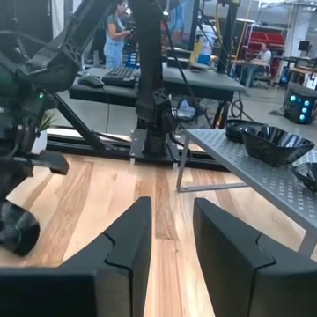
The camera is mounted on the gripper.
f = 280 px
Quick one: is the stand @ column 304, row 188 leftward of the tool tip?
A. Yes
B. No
B.
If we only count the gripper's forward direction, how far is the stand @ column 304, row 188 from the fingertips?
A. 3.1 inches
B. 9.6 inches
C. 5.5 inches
B.
